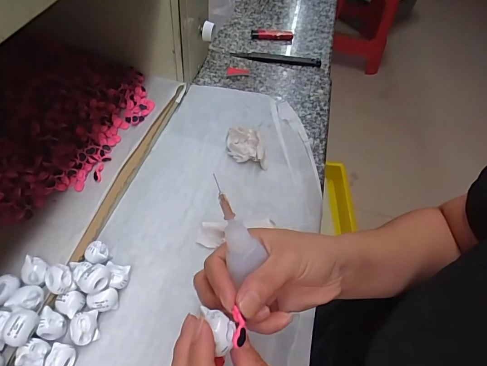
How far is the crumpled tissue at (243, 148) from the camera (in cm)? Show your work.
Edges: (230, 127), (265, 169)
Actual span ≈ 6.8 cm
Span in the image = √((265 − 230)² + (169 − 127)²) = 55 px
Focal length ≈ 330 px
Distance from the camera = focal length × actual span ÷ span in the image = 330 × 6.8 ÷ 55 = 40.8 cm
